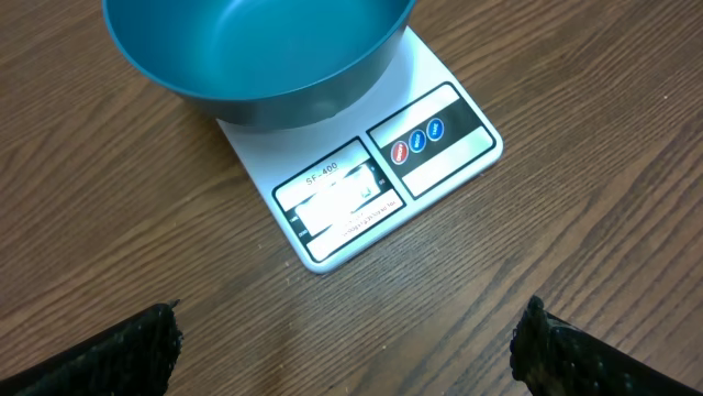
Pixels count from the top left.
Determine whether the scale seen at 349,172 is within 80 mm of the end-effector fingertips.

No

